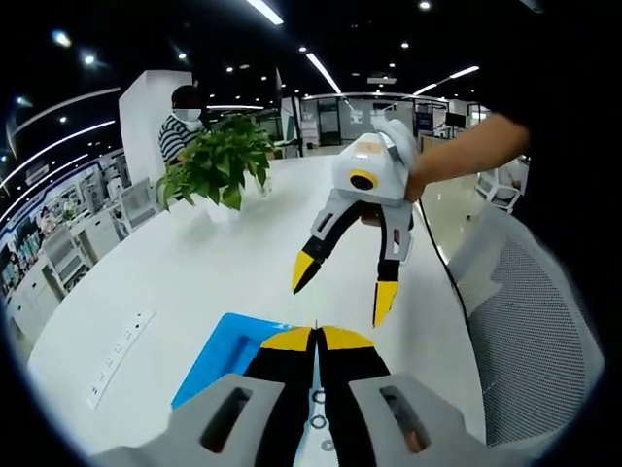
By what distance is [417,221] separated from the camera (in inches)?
21.28

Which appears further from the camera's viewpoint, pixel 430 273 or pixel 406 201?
pixel 430 273

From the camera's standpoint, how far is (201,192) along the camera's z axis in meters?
0.493

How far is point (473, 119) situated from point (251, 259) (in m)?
6.813

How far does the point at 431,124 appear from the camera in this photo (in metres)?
4.865

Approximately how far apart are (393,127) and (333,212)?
11.6 centimetres

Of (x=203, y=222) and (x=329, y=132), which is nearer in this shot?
(x=203, y=222)

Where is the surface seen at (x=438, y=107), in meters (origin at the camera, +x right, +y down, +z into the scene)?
(3.764, -3.856, 4.510)

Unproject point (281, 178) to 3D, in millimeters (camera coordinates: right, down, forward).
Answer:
(-188, -310, 1104)

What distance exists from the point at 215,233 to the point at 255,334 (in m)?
0.426

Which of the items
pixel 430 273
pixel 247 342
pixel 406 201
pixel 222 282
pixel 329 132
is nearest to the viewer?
pixel 406 201

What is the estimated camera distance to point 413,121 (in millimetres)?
5029

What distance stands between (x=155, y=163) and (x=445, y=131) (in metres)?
6.249

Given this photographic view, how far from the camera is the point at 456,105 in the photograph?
165.00 inches

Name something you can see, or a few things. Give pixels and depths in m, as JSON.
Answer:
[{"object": "potted plant", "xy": [219, 170], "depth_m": 0.509}, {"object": "blue container", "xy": [219, 355], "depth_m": 0.220}]

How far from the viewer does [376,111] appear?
523.2cm

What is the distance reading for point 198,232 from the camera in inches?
24.10

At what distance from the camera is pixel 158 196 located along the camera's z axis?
0.490 metres
